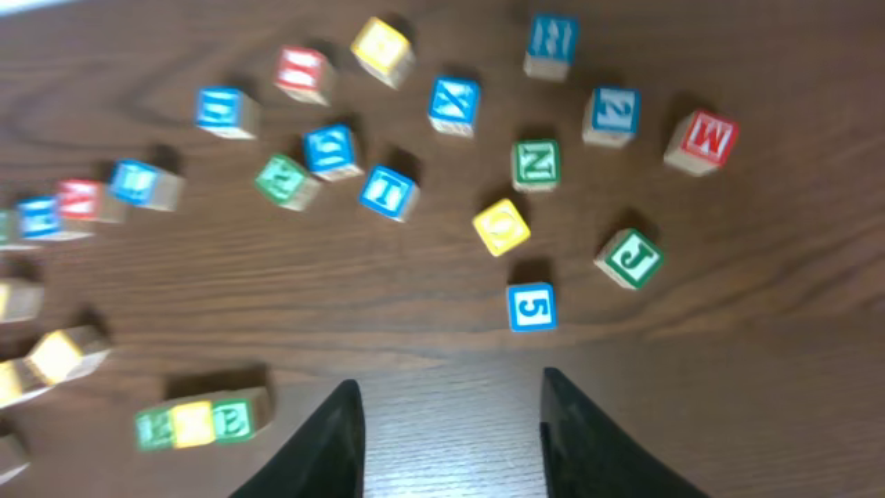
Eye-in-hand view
Width of the blue-lettered cube at pixel (389,195) please. (Unit: centimetres)
3.6
Width of the red-lettered cube at pixel (306,74) please. (Unit: centimetres)
4.1
Width of the yellow cube at pixel (499,223) please. (Unit: centimetres)
2.9
What depth does the camera see the yellow cube at pixel (499,223) at? (Unit: centimetres)
31.0
What depth does the camera see the block at pixel (705,137) at? (Unit: centimetres)
29.8
How far apart are the blue-lettered cube at pixel (389,195) and the red-lettered cube at pixel (306,74) in real space, point to point? (Unit: centimetres)
11.1
What distance is the red-lettered cube at pixel (306,74) from the camera at? (Unit: centimetres)
33.0
